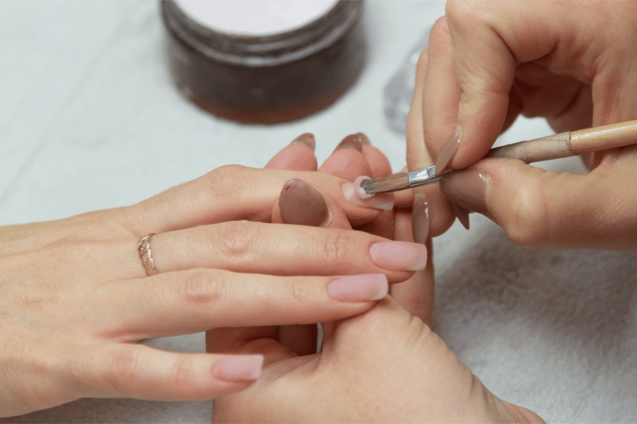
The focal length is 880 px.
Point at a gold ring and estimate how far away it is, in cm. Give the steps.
Pixel: (146, 255)
Opposite edges: (143, 236), (150, 276)
Apparent size = √((150 - 143)² + (276 - 236)²) = 41 px
True size ≈ 1.3 cm
Distance = focal length × true size / apparent size = 880 × 1.3 / 41 = 27.9 cm
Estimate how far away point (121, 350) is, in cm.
25.5
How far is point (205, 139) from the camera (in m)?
0.391
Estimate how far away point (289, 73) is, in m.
0.371
